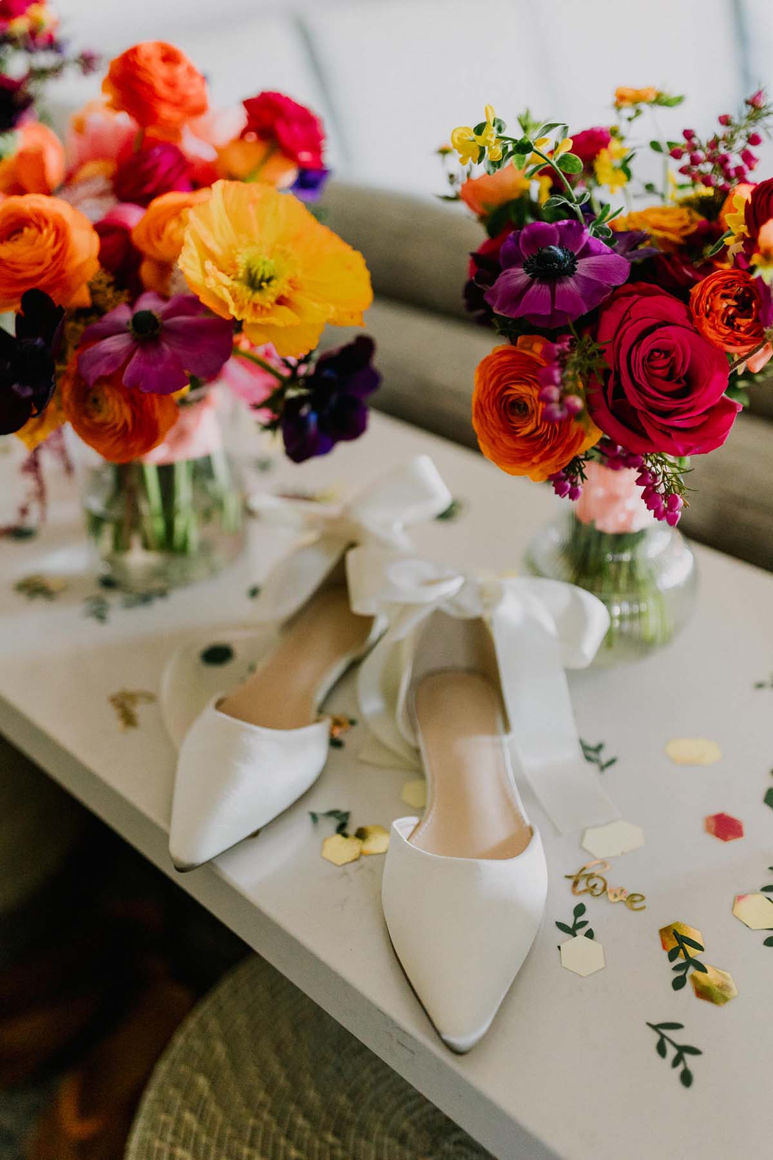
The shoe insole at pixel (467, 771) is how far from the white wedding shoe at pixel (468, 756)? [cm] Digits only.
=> 1.0
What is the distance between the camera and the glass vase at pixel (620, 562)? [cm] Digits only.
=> 69.5
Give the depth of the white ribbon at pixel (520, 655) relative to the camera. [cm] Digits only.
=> 66.6
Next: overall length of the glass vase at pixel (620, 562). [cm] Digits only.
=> 10.2
